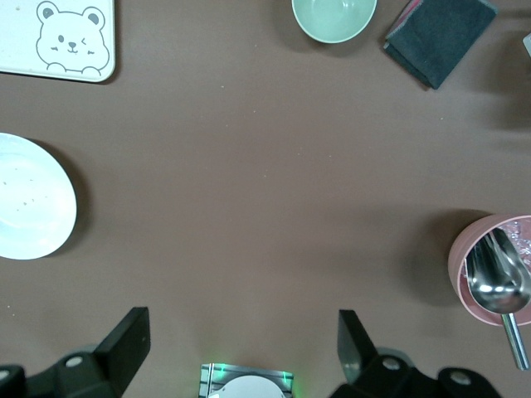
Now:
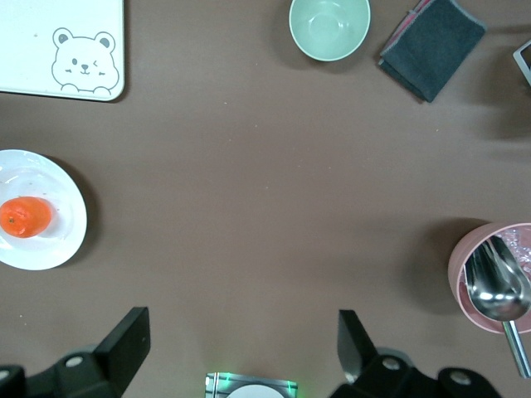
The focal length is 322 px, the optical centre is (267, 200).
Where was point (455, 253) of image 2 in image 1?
[457, 245]
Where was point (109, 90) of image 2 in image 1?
[99, 71]
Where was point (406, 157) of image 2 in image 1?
[409, 146]
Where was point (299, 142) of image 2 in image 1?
[299, 128]
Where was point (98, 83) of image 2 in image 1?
[87, 62]
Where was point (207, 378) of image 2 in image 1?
[202, 369]
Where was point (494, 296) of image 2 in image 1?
[493, 288]
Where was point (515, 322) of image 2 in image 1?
[514, 314]
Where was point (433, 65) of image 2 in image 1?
[440, 49]
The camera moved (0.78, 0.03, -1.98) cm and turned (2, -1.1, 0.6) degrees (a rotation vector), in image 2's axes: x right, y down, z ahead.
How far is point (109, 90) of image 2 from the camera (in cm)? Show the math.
Match in image 1: (99, 71)
Lens distortion: small
With the camera's turn undone = (99, 71) rotated by (-2, 1.1, -0.6) degrees = (108, 87)
Shift in y = 87 − 90 = -3 px, too small to triangulate
Depth by eye ≈ 55.2 cm
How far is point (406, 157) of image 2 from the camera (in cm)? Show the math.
Match in image 1: (409, 146)
Lens distortion: small
With the camera's turn undone = (409, 146) rotated by (-2, 1.1, -0.6) degrees = (415, 156)
Shift in x = 415 − 406 = 9 px, too small to triangulate
Depth by eye ≈ 56.8 cm
